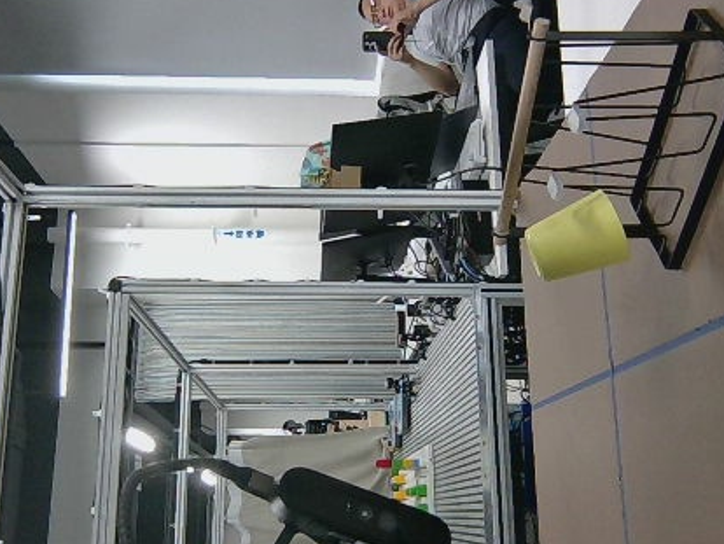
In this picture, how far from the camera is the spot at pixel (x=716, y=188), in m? 0.770
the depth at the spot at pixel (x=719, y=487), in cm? 75.5
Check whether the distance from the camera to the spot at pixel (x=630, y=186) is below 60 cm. nope
